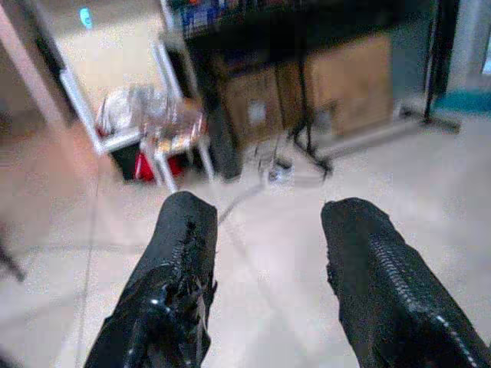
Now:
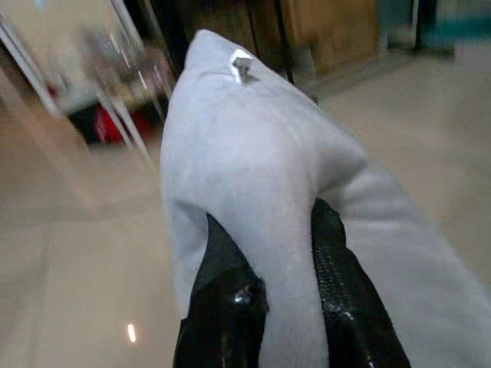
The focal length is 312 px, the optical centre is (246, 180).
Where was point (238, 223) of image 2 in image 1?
out of view
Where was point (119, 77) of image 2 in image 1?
[162, 133]
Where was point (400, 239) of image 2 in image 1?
out of view
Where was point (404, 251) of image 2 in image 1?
out of view
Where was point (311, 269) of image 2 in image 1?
out of view
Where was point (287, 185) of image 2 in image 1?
out of view
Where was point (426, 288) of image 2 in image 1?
out of view
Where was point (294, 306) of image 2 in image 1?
out of view
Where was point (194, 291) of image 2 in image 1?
on the gripper
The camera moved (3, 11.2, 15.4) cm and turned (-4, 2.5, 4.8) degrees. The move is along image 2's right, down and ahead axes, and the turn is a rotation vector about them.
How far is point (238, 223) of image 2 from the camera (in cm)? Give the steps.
Match in image 1: out of view, so can't triangulate
Estimated depth ≈ 6.5 cm
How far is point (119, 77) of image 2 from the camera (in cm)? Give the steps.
Match in image 1: (162, 133)
Lens distortion: small
Without the rotation = (162, 133) rotated by (4, -2.5, -4.8) degrees = (141, 118)
Disparity in y = 118 − 77 = 41 px
Pixels from centre = 118 − 180 = -62 px
Depth = (focal length × move down − pixels from centre × move ahead) ÷ disparity = (312 × 11.2 − (-62) × 15.4) ÷ 41 = (3494.4 − (-954.8)) ÷ 41 = 4449.2 ÷ 41 = 108.5 cm
